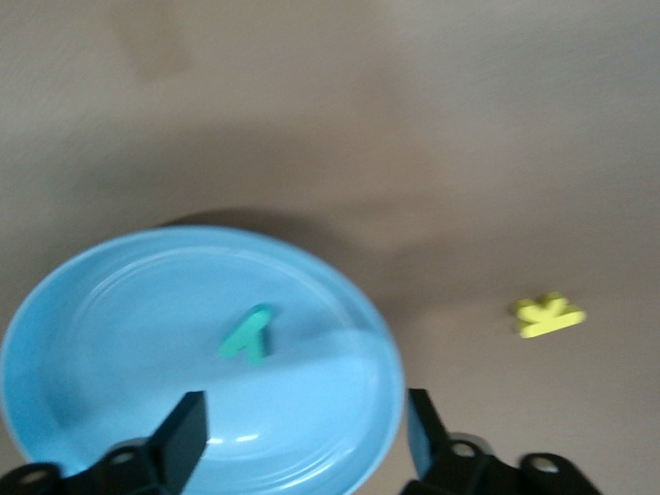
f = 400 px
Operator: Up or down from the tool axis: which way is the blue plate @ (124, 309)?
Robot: up
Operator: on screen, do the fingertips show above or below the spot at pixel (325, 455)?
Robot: above
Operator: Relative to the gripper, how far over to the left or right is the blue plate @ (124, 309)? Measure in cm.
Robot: 9.5 cm to the left
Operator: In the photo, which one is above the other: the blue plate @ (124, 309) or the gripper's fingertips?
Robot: the blue plate @ (124, 309)
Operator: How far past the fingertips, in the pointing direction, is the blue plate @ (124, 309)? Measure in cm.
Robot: 3.8 cm
